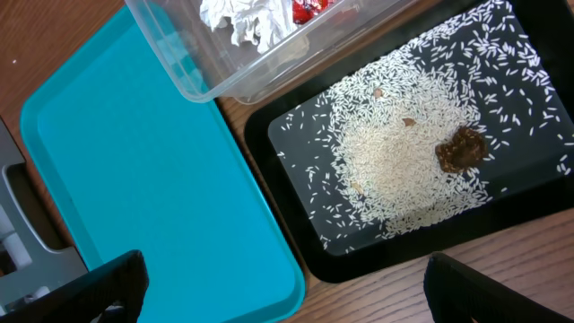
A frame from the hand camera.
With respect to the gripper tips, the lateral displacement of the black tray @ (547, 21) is 21 centimetres to the right.
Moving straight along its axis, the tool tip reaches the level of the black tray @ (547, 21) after 19 centimetres.
